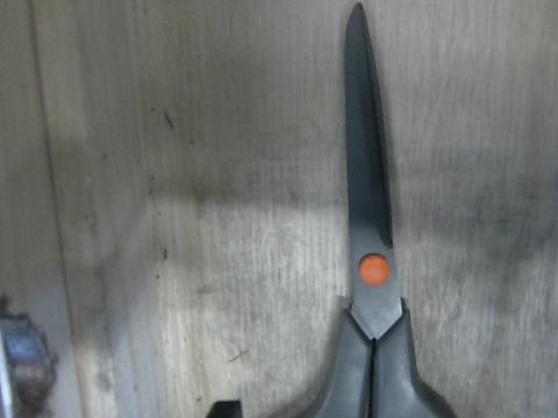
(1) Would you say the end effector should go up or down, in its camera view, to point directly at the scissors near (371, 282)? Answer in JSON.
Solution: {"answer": "up"}
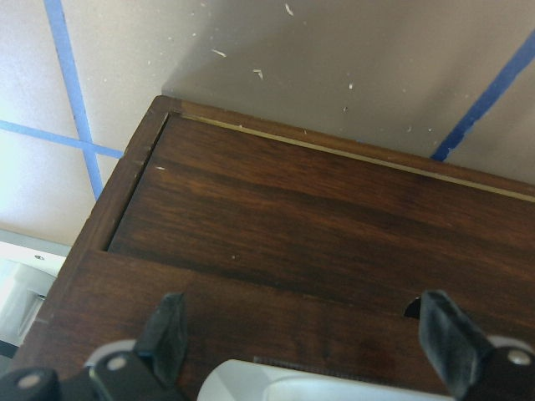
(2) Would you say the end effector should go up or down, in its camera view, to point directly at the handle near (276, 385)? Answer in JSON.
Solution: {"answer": "down"}
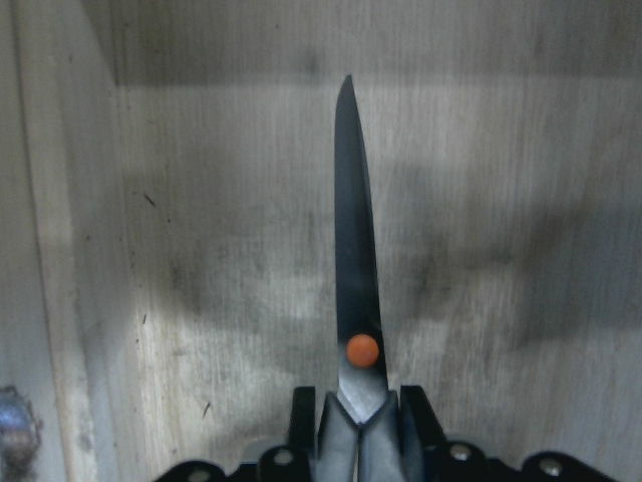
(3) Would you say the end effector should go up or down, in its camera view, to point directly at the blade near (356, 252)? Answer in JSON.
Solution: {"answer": "up"}
